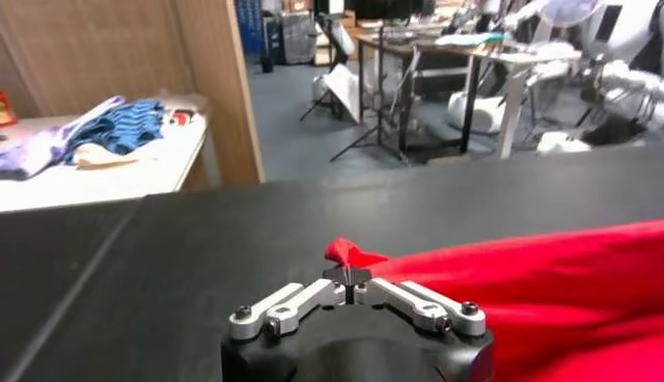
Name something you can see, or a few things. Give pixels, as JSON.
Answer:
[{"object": "red tuft", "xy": [350, 254]}]

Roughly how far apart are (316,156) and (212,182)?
1515mm

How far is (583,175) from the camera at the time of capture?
55.1 centimetres

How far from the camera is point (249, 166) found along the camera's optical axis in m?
1.047

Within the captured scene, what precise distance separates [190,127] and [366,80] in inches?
109.67

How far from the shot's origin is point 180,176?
26.32 inches

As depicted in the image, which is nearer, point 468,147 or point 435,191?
point 435,191

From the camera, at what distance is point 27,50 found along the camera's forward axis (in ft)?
3.360

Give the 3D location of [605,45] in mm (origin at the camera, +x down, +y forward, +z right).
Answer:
(-702, 1615, 1305)

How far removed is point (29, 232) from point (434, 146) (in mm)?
2438

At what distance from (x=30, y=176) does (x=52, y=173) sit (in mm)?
33

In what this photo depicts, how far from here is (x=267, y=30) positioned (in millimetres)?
6094

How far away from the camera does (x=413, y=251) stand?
16.38 inches

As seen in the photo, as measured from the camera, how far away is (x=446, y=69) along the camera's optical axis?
12.302ft

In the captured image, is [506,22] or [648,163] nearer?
[648,163]

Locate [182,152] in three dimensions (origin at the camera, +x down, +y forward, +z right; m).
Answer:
(-0.089, 0.750, -0.332)

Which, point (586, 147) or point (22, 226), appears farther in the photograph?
point (586, 147)

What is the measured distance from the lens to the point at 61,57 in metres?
1.064
